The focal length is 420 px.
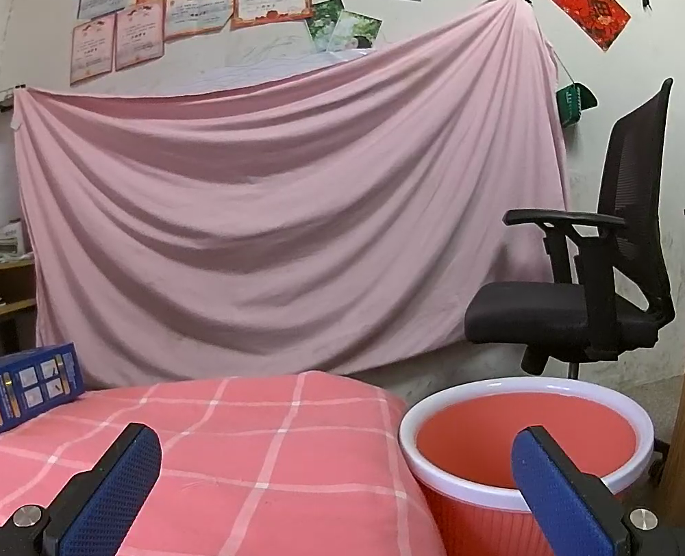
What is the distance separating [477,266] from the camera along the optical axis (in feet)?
4.146

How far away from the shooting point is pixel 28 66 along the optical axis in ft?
3.933

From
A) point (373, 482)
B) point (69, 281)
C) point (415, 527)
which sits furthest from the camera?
point (69, 281)

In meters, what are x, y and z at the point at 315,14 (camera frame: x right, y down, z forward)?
(-0.085, -0.904, 1.233)

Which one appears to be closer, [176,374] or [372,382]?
[176,374]

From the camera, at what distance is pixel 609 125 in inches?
50.53

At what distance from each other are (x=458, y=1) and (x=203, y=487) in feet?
5.225

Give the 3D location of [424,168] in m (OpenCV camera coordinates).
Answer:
(0.252, -0.339, 1.256)

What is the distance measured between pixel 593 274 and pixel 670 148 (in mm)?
1260

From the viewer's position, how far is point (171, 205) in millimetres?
1214

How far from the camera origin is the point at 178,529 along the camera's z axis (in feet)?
0.708

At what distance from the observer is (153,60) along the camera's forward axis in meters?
1.232

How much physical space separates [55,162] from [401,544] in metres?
1.492

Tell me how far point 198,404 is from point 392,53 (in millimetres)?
1200

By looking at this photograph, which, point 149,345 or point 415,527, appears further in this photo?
point 149,345

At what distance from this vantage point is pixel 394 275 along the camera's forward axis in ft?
4.133

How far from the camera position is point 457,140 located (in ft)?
4.088

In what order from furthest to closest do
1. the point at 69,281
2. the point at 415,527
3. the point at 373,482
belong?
the point at 69,281, the point at 373,482, the point at 415,527

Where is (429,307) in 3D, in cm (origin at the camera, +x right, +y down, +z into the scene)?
(27.0, 9.0, 128.1)

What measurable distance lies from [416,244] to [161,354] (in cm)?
86.5

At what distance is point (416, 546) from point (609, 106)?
1.658 metres

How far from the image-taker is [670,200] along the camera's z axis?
1.310 m

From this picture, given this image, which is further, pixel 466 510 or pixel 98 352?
pixel 98 352
